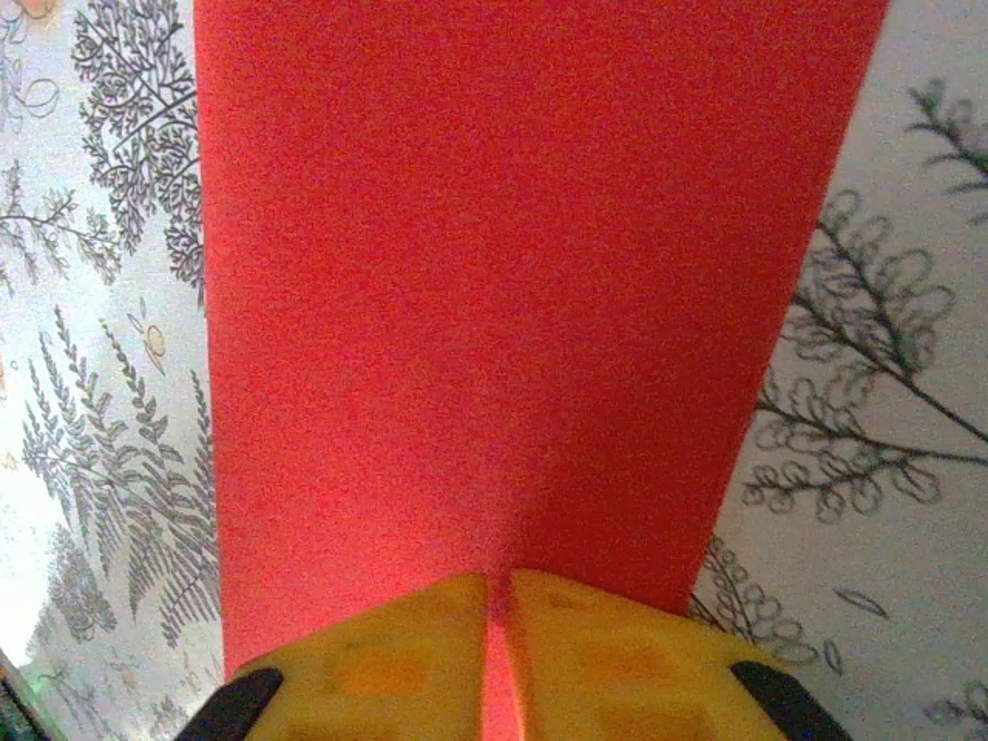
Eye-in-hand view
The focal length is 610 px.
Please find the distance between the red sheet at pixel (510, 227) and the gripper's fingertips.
5.6 centimeters.
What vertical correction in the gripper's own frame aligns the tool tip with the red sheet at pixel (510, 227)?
Up 5.6 centimeters.
